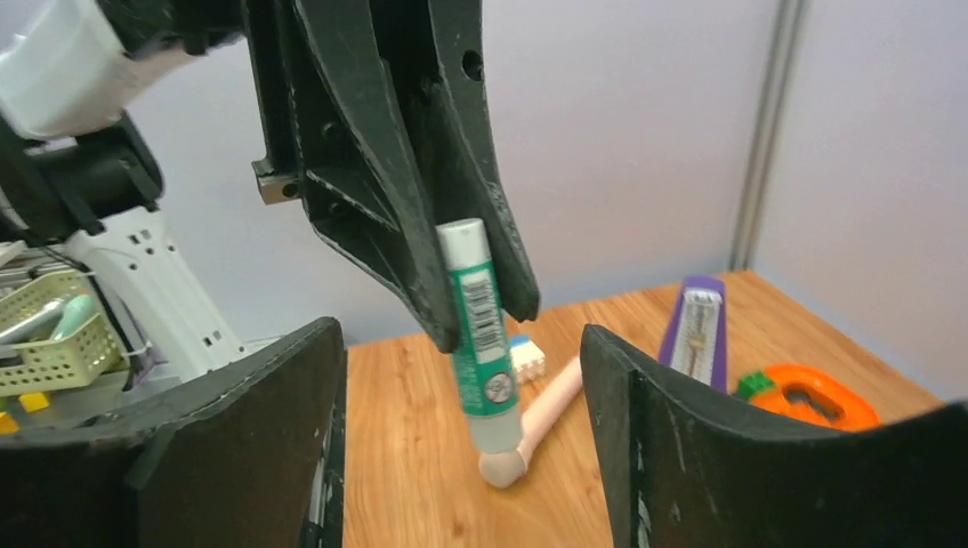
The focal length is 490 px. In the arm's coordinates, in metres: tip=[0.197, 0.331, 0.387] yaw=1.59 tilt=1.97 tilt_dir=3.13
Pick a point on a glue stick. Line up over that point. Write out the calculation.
Glue stick: pixel (482, 354)
Going straight down, the gripper lands at: (459, 330)
Offset right in the image ≈ 0.006 m
Offset up in the image ≈ -0.004 m
Image right, in the arm's axes = (cos(yaw), sin(yaw)) = (cos(1.59), sin(1.59)) = (-0.019, 1.000)
Image up, in the arm's axes = (-sin(yaw), cos(yaw)) = (-1.000, -0.019)
Move = offset right · image right + offset up · image up = 0.006 · (-0.019, 1.000) + (-0.004) · (-1.000, -0.019) = (0.004, 0.006) m
Target = tip + move = (0.197, 0.331) + (0.004, 0.006) = (0.201, 0.337) m
Distance to move = √(0.004² + 0.006²) = 0.007 m
Lined up before moving (within 0.02 m)? 0.007 < 0.02, so yes
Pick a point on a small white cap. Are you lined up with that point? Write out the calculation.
Small white cap: pixel (461, 234)
Going straight down, the gripper lands at: (459, 330)
Offset right in the image ≈ 0.002 m
Offset up in the image ≈ 0.007 m
Image right, in the arm's axes = (cos(yaw), sin(yaw)) = (cos(1.59), sin(1.59)) = (-0.019, 1.000)
Image up, in the arm's axes = (-sin(yaw), cos(yaw)) = (-1.000, -0.019)
Move = offset right · image right + offset up · image up = 0.002 · (-0.019, 1.000) + 0.007 · (-1.000, -0.019) = (-0.007, 0.002) m
Target = tip + move = (0.197, 0.331) + (-0.007, 0.002) = (0.190, 0.333) m
Distance to move = √((-0.007)² + 0.002²) = 0.007 m
Lined up (within 0.02 m)? 0.007 < 0.02, so yes
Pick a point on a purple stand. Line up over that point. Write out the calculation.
Purple stand: pixel (696, 282)
Going straight down, the gripper lands at: (459, 330)
Offset right in the image ≈ 0.208 m
Offset up in the image ≈ 0.301 m
Image right, in the arm's axes = (cos(yaw), sin(yaw)) = (cos(1.59), sin(1.59)) = (-0.019, 1.000)
Image up, in the arm's axes = (-sin(yaw), cos(yaw)) = (-1.000, -0.019)
Move = offset right · image right + offset up · image up = 0.208 · (-0.019, 1.000) + 0.301 · (-1.000, -0.019) = (-0.305, 0.202) m
Target = tip + move = (0.197, 0.331) + (-0.305, 0.202) = (-0.108, 0.533) m
Distance to move = √((-0.305)² + 0.202²) = 0.366 m
Lined up before moving (within 0.02 m)? 0.366 ≥ 0.02, so no
